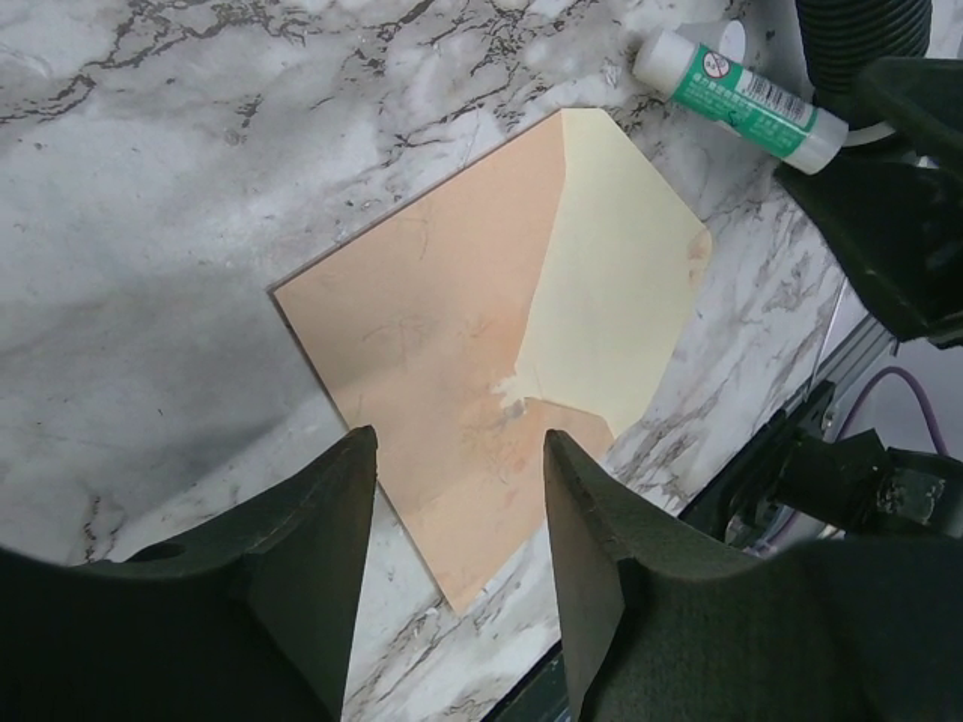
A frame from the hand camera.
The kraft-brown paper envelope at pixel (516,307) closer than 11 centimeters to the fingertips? yes
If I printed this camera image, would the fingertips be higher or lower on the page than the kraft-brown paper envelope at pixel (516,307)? lower
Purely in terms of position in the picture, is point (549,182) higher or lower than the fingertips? higher
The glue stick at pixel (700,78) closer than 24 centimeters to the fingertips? yes
